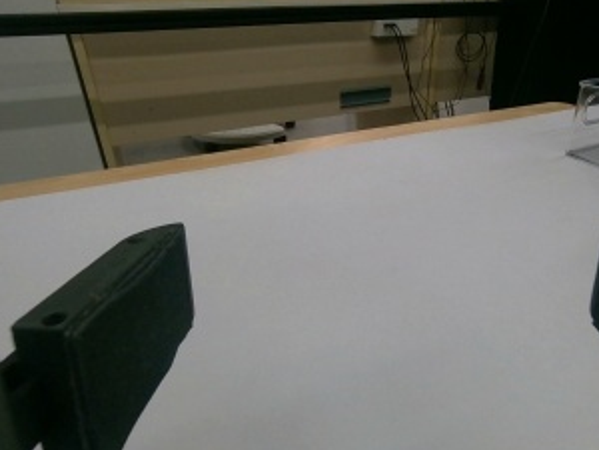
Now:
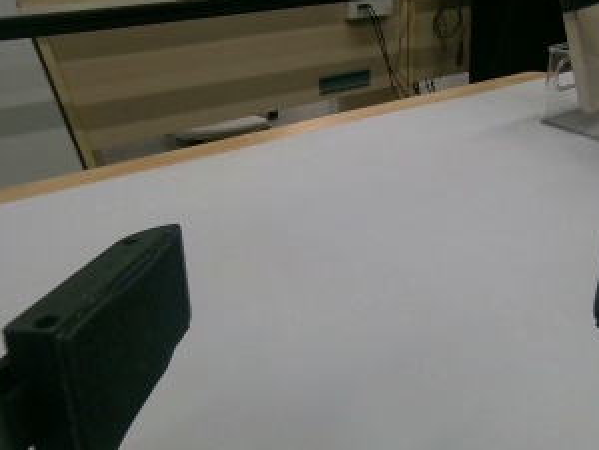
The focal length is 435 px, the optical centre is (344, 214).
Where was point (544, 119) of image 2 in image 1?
[569, 151]
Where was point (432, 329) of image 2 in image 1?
[460, 352]
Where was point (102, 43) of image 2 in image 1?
[133, 43]
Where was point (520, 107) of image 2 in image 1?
[545, 137]
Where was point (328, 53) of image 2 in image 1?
[351, 68]
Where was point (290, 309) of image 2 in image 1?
[320, 321]
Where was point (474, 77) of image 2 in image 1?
[495, 102]
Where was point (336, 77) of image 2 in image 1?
[357, 91]
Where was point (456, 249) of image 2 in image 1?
[483, 274]
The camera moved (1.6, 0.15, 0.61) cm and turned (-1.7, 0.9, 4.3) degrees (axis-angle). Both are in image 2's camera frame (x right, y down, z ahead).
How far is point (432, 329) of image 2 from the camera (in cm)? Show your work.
Match in image 1: (460, 352)
Lens distortion: small
Corrected for the turn = (460, 352) rotated by (1.7, -0.9, -4.3) degrees = (461, 329)
Parallax in x = 461 − 432 = 29 px
Pixels from centre = 461 − 344 = 117 px
Depth = (focal length × move right − pixels from centre × move ahead) / parallax = (435 × 1.6 − 117 × 0.61) / 29 = (696 − 71.37) / 29 = 624.63 / 29 = 21.5 cm
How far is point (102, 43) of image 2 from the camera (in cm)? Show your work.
Match in image 1: (133, 43)
Lens distortion: small
Corrected for the turn = (133, 43) rotated by (1.7, -0.9, -4.3) degrees = (109, 43)
Parallax in x = 109 − 102 = 7 px, too small to triangulate
Depth ≈ 120.6 cm
